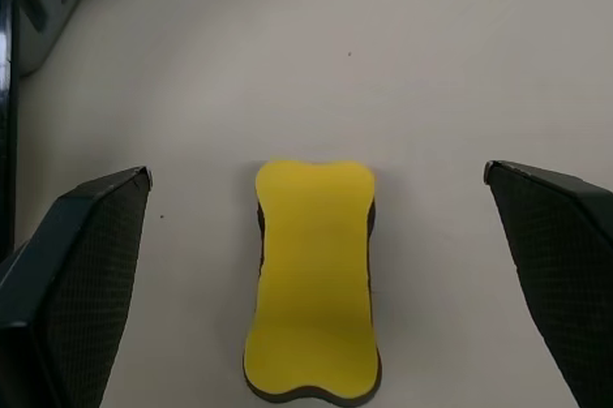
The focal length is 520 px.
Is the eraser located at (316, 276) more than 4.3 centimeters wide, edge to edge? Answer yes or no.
no
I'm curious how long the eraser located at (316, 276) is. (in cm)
roughly 7.0 centimeters
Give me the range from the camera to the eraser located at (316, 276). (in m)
roughly 0.153 meters
